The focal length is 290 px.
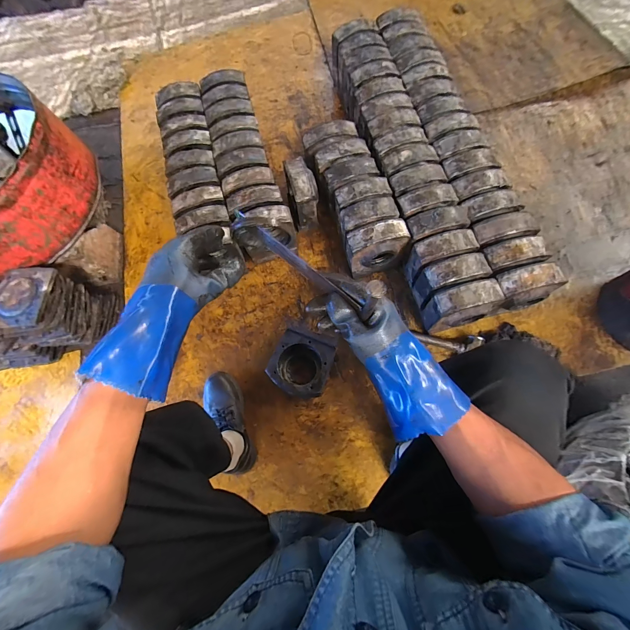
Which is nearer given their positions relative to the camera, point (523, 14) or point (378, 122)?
point (378, 122)

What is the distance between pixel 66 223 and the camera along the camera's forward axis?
0.78 metres

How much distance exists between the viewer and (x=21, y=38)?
57.81 inches

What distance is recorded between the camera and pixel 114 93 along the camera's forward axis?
1.26m

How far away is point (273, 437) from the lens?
2.667 ft

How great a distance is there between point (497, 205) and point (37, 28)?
2407 millimetres

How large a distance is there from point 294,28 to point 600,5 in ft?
4.79

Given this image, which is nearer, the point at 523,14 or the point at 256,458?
the point at 256,458

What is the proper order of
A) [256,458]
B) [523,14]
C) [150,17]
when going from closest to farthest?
[256,458], [523,14], [150,17]

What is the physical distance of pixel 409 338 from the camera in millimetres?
340

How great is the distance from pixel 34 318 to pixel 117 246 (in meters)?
0.40

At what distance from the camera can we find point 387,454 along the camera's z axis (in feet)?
2.56

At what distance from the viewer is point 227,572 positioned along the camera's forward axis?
14.28 inches

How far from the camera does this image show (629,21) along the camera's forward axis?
4.244ft

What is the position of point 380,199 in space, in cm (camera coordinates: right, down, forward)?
(18.6, -32.5, 80.5)

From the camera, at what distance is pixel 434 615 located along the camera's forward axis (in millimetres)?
247

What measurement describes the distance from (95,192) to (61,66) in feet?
3.95

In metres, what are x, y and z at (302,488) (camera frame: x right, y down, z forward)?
(-0.034, 0.465, 0.764)

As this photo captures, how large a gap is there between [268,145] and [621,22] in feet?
5.62

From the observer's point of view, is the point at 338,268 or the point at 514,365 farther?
the point at 338,268

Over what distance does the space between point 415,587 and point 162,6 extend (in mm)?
2404

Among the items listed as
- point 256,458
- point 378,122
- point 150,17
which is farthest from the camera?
point 150,17

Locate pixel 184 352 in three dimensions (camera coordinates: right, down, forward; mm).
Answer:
(-407, 118, 892)
